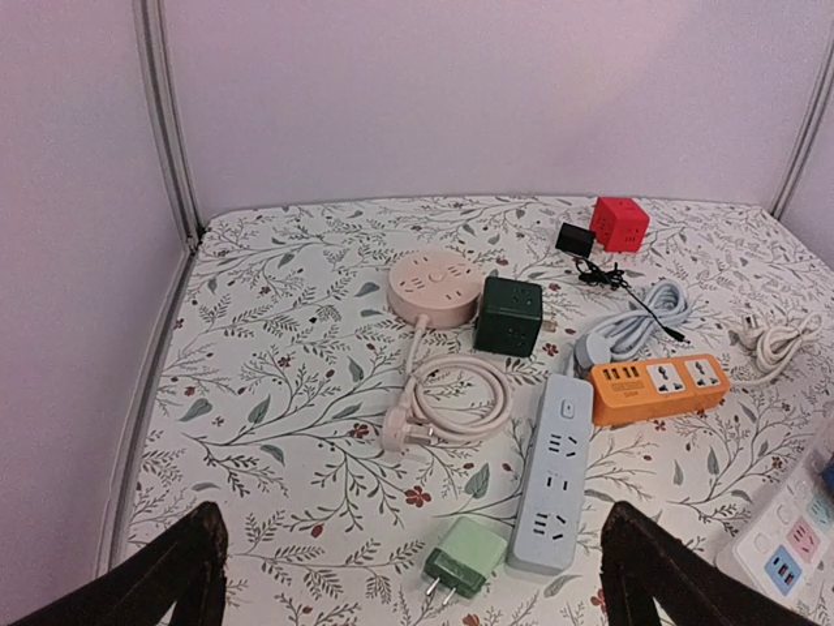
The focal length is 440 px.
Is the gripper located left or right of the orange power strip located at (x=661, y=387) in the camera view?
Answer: Left
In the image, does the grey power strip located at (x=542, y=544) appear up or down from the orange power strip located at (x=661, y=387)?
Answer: Down
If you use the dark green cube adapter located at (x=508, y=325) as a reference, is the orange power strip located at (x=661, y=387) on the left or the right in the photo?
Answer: Right
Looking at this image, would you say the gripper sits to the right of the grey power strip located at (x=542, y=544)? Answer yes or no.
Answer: No
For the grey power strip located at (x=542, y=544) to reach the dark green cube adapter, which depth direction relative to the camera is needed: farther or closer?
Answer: Farther
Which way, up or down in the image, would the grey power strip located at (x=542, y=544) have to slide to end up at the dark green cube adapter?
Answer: Up
